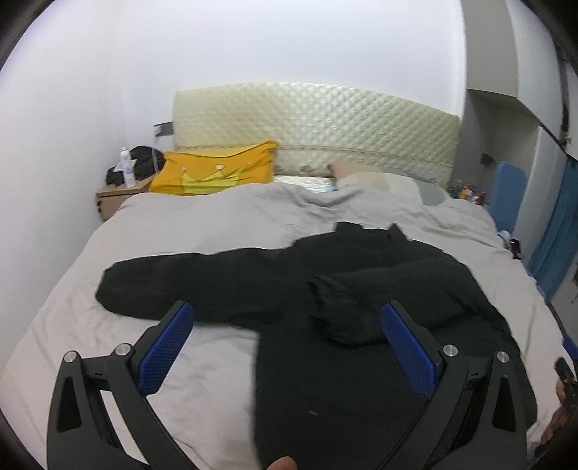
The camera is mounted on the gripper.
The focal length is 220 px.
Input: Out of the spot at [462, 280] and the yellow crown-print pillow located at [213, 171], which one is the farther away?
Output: the yellow crown-print pillow located at [213, 171]
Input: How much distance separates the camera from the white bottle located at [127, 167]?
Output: 34.0 in
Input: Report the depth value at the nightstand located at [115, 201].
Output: 35.9 in
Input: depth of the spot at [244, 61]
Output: 34.8 in
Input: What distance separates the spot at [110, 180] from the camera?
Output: 37.8 in
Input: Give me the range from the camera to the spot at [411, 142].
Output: 39.7 in
